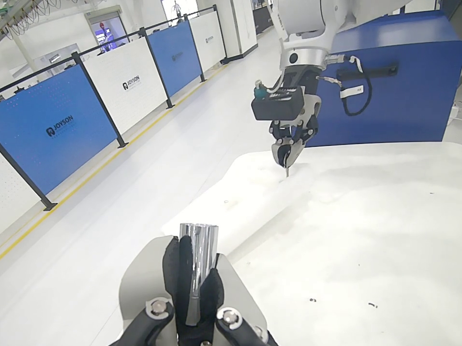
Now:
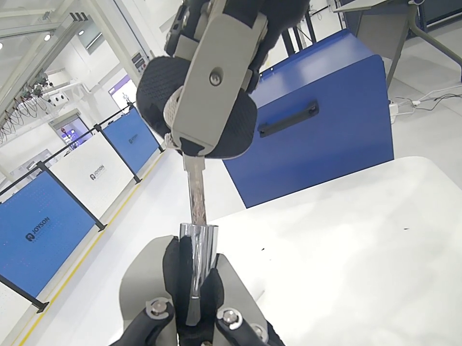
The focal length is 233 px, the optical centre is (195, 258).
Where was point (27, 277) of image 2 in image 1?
[41, 172]
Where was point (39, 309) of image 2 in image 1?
[46, 208]
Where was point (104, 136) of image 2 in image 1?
[148, 43]
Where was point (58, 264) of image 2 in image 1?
[72, 169]
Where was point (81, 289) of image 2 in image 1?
[92, 199]
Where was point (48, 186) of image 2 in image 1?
[73, 84]
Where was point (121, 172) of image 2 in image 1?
[155, 91]
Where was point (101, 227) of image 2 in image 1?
[121, 144]
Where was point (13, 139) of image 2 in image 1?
[43, 23]
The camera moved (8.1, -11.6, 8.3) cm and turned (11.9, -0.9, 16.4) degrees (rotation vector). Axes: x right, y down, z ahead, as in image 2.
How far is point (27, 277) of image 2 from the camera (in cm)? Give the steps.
Same point in image 1: (41, 172)
Lens distortion: too large to triangulate
Depth by eye: about 260.1 cm
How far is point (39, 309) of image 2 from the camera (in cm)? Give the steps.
Same point in image 1: (46, 208)
Lens distortion: small
Corrected for the turn = (46, 208) rotated by (-11.9, 0.9, -16.4) degrees = (51, 299)
Shift in x = 51 - 39 = 12 px
Pixels from centre = 51 - 195 = -144 px
Depth = (focal length * move right - pixels from centre * move ahead) / shift = (233 * 8.1 - (-144) * 8.3) / 12 = (1887.3 - (-1195.2)) / 12 = 3082.5 / 12 = 256.9 cm
